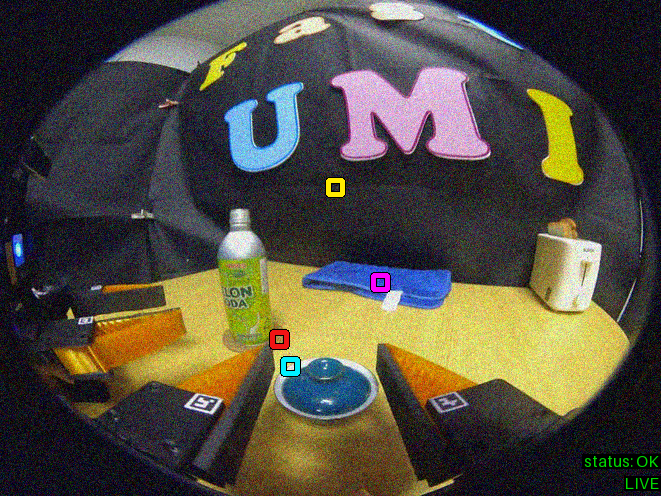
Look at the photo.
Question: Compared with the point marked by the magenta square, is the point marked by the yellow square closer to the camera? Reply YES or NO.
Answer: NO

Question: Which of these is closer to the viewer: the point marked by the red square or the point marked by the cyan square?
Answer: the point marked by the cyan square

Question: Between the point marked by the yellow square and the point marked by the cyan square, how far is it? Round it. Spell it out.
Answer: fifty-four centimetres

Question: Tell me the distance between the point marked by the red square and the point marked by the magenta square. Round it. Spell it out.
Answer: thirty centimetres

